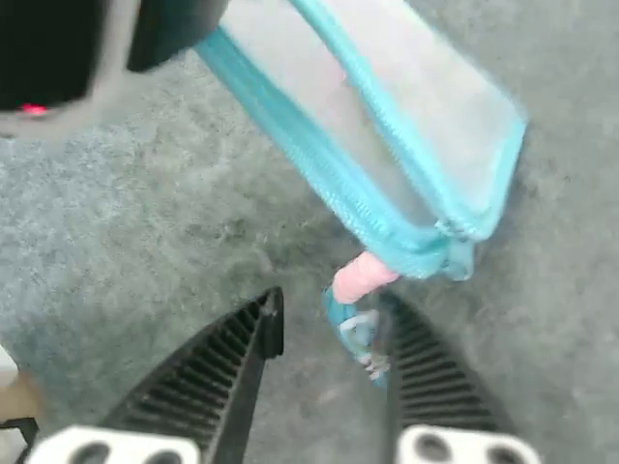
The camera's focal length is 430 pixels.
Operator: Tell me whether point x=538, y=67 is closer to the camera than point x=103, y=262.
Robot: no
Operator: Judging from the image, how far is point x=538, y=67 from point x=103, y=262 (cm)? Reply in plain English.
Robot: 30.5 cm
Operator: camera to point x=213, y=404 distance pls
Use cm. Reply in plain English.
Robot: Looks like 8.7 cm.
